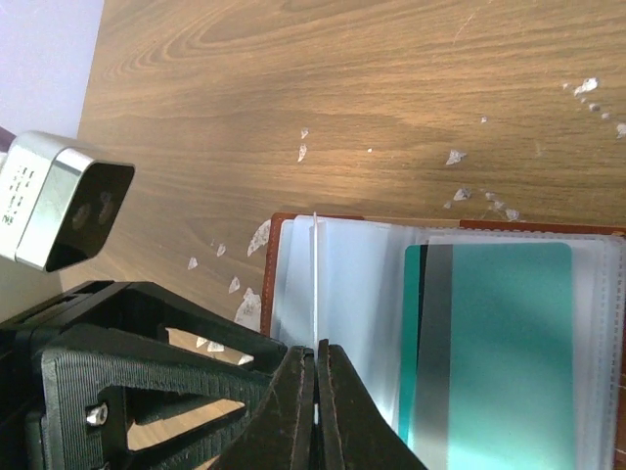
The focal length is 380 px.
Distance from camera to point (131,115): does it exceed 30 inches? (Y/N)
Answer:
N.
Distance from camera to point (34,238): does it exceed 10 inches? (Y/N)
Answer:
N.
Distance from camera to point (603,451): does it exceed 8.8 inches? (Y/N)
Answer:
N.
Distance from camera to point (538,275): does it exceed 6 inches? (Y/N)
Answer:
N.
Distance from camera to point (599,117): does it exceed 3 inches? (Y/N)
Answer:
Y.
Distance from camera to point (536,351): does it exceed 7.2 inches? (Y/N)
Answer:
N.
